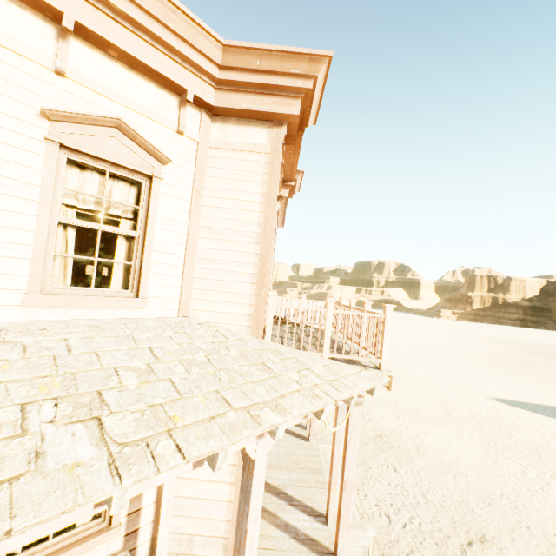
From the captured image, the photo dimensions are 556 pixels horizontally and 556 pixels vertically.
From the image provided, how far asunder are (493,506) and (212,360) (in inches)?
314

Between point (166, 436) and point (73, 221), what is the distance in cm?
274

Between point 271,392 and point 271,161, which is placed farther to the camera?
point 271,161

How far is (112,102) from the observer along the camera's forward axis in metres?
3.46

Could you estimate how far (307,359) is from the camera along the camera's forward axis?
4059 mm

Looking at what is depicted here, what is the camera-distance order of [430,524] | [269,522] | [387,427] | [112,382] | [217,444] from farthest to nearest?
[387,427]
[430,524]
[269,522]
[112,382]
[217,444]

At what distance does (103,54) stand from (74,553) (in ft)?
19.8

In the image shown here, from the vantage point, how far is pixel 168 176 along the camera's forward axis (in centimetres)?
400

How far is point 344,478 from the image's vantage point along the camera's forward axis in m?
4.27

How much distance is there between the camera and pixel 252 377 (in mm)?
3154

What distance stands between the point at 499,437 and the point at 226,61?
13916mm

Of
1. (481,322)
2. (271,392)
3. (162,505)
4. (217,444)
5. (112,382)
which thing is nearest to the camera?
(217,444)

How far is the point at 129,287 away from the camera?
3799mm

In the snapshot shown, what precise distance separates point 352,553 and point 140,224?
6558 mm

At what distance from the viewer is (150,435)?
200 centimetres

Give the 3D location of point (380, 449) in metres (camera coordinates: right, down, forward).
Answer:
(3.10, 5.22, 8.45)

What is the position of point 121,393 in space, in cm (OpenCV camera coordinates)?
(-131, 97, 232)

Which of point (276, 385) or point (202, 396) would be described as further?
point (276, 385)

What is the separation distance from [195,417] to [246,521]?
1.40 meters

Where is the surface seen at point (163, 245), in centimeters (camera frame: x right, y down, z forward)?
(-164, -47, 400)

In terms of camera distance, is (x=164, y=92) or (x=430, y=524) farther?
(x=430, y=524)

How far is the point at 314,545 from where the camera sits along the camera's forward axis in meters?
4.57

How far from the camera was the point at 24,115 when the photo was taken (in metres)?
2.90
